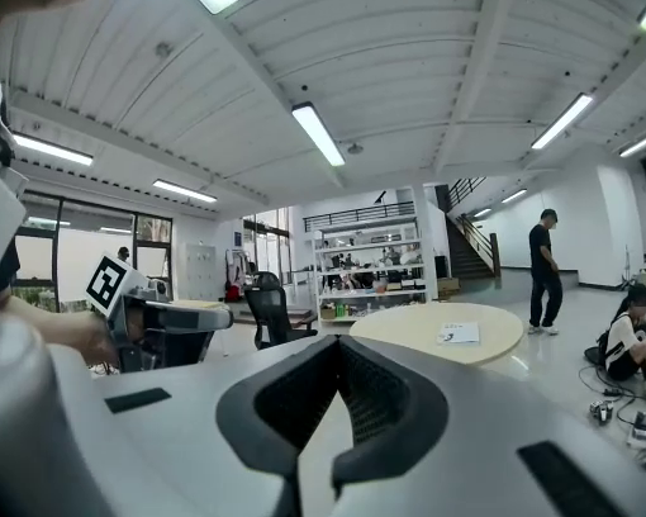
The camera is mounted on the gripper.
How far is the spot at x=219, y=126 from me, looking through this camera?
[a] 6 feet [b] 11 feet
Answer: a
How far into the scene is the spot at x=374, y=140, counting from the camera?
[a] 5 feet [b] 12 feet [c] 8 feet
Answer: c
So how far is the spot at x=374, y=140 from the spot at x=299, y=227?
[a] 21 feet [b] 13 feet [c] 35 feet
Answer: b
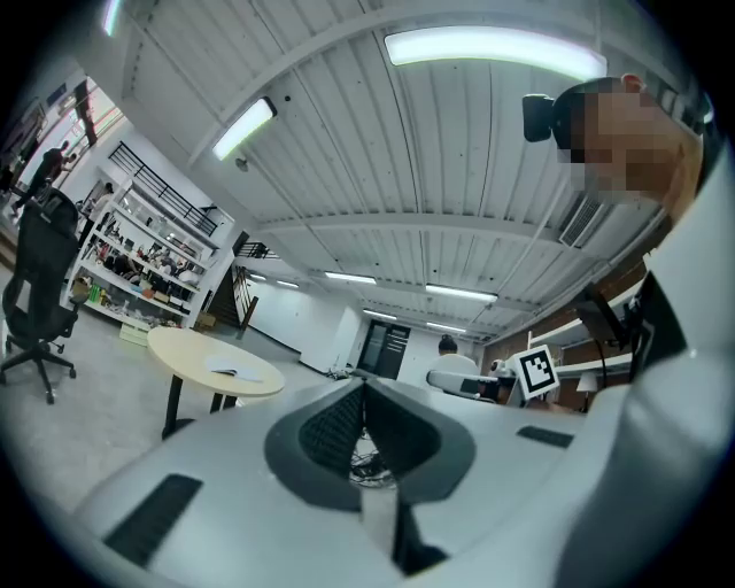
How far is the spot at x=318, y=296 from me, looking through this camera?
[a] 10 feet [b] 14 feet [c] 19 feet
Answer: c
How far into the scene is the spot at x=346, y=253, counting from the camera?
[a] 12 feet [b] 21 feet [c] 37 feet
Answer: a
So how far is the spot at x=347, y=360 from the spot at x=346, y=253?
[a] 56 feet [b] 27 feet [c] 13 feet
Answer: c
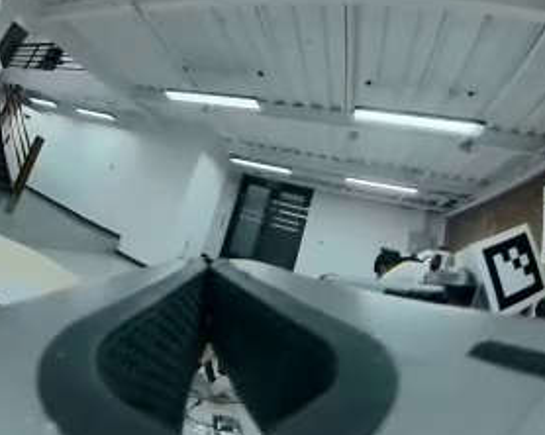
How far is the spot at x=83, y=138 from me, looking through this camera?
[a] 37 feet [b] 17 feet [c] 8 feet [d] 4 feet
Answer: b
How far into the scene is the spot at x=77, y=267, counting from the camera?
[a] 12 feet [b] 19 feet [c] 30 feet
Answer: a
So how far is the spot at x=63, y=247 from the spot at x=16, y=14?
[a] 11 feet [b] 18 feet
Answer: a
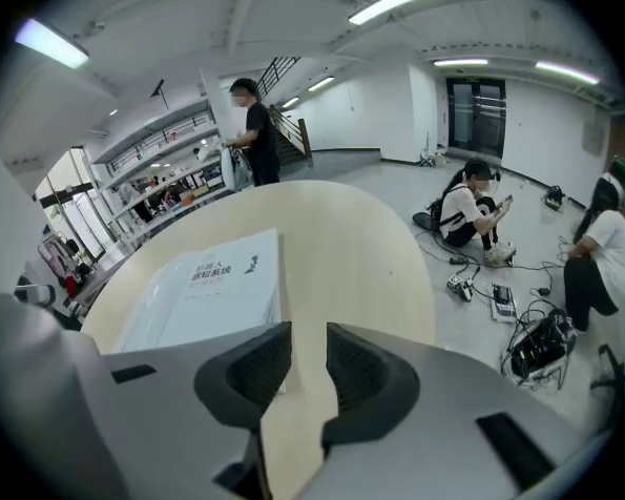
How far is the spot at x=417, y=152 from me, looking through this camera?
[a] 10 feet [b] 5 feet
Answer: a
How far into the scene is the spot at x=433, y=216, counting from the camera? [feet]
Answer: 4 feet
So how far is the spot at x=169, y=270 from the spot at x=359, y=105?
[a] 3 feet [b] 9 feet [c] 17 feet [d] 5 feet
Answer: c
